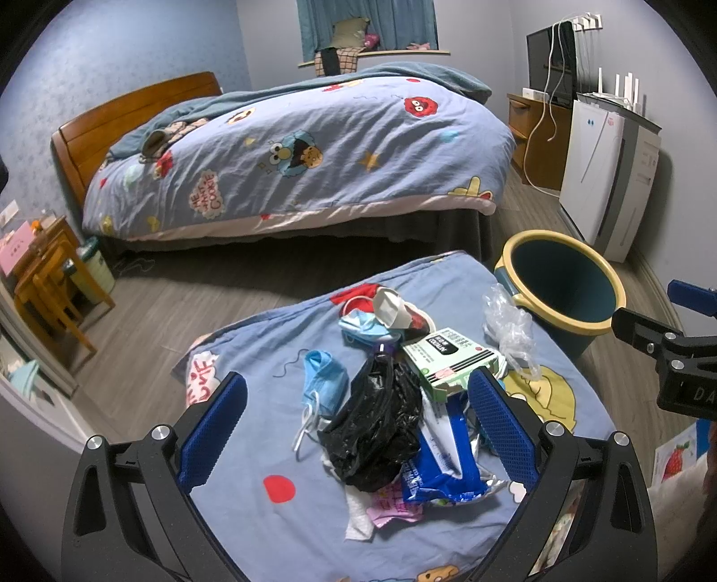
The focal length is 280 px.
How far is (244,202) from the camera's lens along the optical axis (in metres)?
0.695

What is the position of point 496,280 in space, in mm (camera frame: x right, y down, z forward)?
(228, -26, 419)

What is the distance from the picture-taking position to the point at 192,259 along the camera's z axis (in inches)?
40.90

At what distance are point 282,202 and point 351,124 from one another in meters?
0.265

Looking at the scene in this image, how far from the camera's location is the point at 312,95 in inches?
24.05

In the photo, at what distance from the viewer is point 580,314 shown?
0.468 m

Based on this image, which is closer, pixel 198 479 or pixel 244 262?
pixel 198 479

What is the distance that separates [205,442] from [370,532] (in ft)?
0.735

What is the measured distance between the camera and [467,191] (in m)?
0.430

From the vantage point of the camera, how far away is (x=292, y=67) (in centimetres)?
228.0

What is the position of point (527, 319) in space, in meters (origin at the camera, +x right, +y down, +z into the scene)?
(0.223, 0.032, 0.315)

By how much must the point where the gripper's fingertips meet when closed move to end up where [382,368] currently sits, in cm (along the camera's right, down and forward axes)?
(2.3, 3.3, 12.1)

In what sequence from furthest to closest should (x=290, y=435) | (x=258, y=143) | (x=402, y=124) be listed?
(x=258, y=143), (x=402, y=124), (x=290, y=435)

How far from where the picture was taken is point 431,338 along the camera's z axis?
13.16 inches

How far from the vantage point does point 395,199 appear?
52.4 cm

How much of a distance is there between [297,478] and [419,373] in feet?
0.586

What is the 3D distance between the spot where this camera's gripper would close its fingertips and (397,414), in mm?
104

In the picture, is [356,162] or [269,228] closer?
[356,162]

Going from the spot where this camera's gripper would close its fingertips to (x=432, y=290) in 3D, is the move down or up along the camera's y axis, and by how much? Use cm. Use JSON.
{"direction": "up", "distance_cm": 4.4}

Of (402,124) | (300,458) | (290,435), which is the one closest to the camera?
(300,458)

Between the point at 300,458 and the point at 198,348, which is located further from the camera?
the point at 198,348

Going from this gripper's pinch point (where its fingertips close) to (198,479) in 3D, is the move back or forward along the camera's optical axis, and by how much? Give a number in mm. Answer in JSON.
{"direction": "back", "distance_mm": 71}

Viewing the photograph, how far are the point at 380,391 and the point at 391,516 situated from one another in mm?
126

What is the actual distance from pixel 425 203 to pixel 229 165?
1.840ft

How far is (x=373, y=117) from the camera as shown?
0.517 meters

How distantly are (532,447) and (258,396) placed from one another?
1.104 ft

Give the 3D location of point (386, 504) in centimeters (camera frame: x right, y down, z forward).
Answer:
(2.6, 19.8, 20.6)
